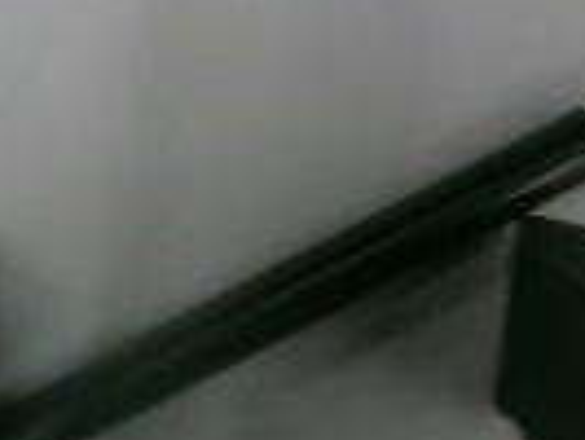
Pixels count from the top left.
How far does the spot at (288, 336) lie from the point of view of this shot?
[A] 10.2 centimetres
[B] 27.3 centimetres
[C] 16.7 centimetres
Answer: [A] 10.2 centimetres
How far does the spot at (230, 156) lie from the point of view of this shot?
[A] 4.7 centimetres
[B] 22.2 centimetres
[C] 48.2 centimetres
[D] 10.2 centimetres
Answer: [D] 10.2 centimetres
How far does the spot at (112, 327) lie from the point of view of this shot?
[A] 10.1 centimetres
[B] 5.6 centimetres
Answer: [A] 10.1 centimetres
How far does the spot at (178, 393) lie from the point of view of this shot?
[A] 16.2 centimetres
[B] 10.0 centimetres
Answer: [B] 10.0 centimetres
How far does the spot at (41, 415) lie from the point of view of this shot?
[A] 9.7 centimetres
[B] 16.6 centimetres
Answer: [A] 9.7 centimetres
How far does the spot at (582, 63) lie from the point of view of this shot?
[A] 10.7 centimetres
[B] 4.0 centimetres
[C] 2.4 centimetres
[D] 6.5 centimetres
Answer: [A] 10.7 centimetres
